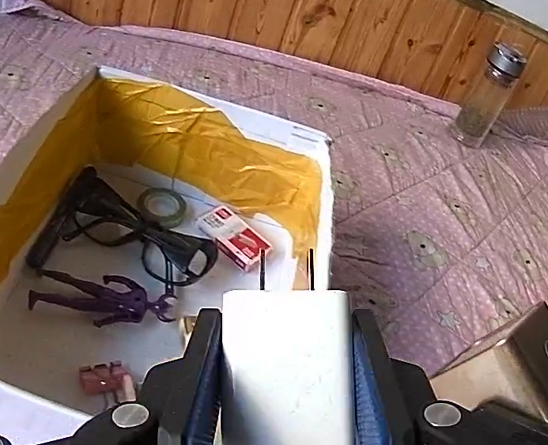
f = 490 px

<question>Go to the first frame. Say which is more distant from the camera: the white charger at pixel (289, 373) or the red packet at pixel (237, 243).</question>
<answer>the red packet</answer>
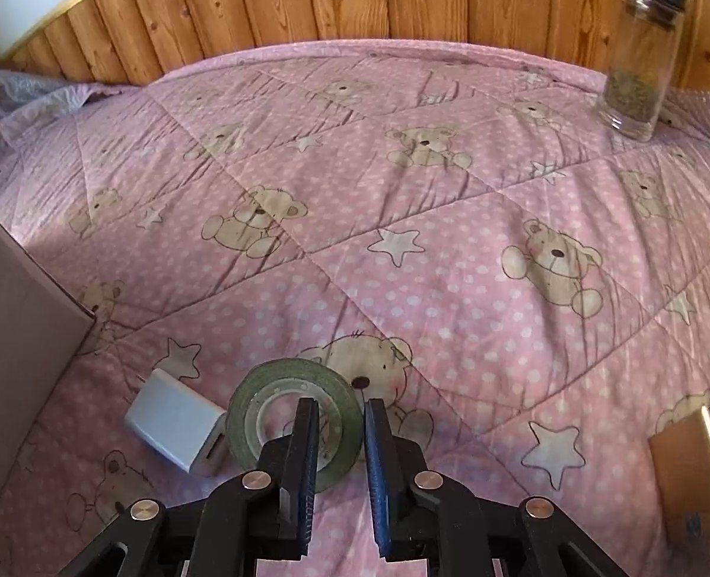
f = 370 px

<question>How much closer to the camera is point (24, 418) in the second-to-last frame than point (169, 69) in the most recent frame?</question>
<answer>25.2 cm</answer>
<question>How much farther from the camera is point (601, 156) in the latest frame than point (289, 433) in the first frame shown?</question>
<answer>13.8 cm</answer>
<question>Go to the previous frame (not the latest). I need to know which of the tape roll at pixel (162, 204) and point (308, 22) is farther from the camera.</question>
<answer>point (308, 22)</answer>
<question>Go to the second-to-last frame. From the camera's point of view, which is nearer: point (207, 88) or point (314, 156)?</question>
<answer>point (314, 156)</answer>
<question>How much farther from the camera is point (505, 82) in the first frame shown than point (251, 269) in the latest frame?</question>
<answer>54.0 cm</answer>
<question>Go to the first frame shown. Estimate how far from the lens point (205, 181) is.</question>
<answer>about 48.3 cm</answer>
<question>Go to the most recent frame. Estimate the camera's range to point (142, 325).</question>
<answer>about 18.0 cm</answer>
